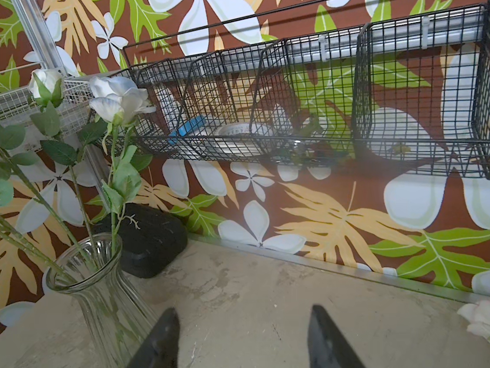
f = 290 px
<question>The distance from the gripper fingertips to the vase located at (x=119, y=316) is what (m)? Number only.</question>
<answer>0.40</answer>
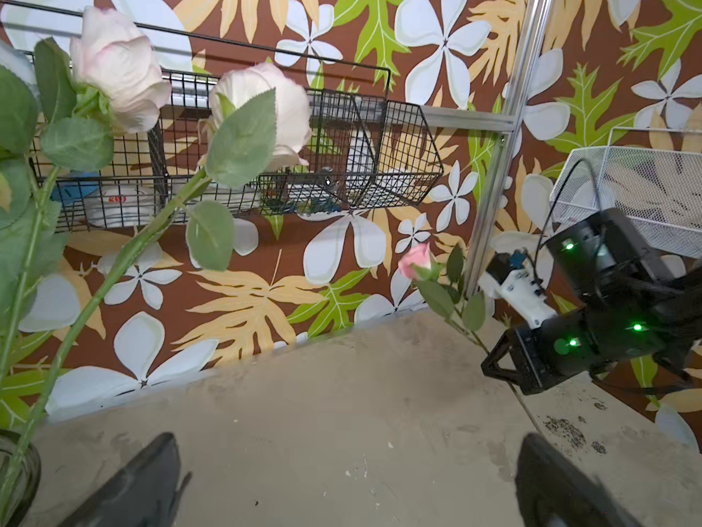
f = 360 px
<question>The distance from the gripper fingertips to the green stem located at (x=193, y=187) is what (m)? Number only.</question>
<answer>0.18</answer>
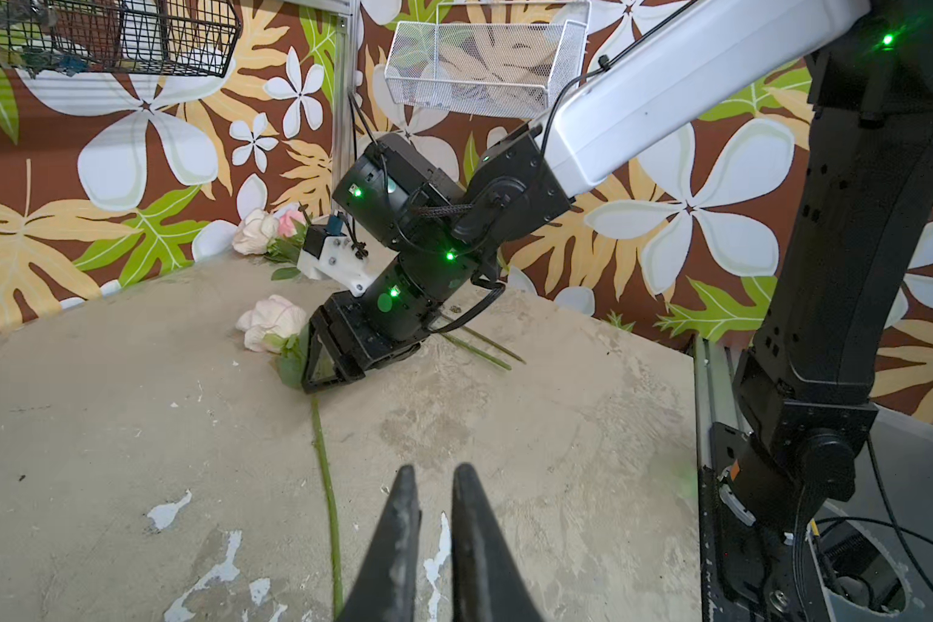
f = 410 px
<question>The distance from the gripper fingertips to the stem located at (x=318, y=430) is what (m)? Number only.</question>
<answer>0.34</answer>
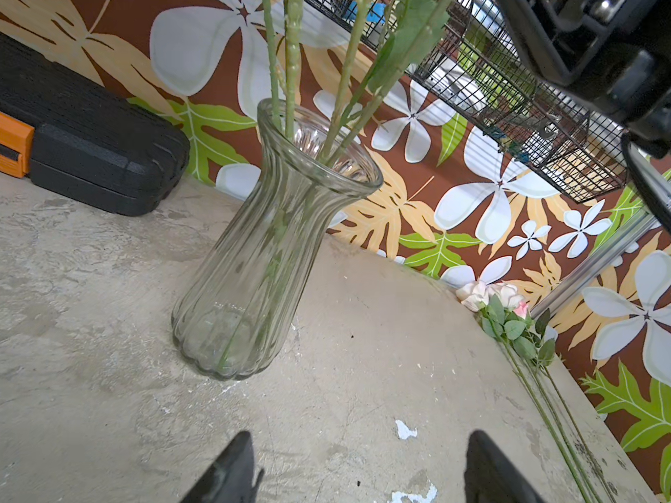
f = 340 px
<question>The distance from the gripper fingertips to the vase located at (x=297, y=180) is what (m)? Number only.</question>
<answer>0.15</answer>
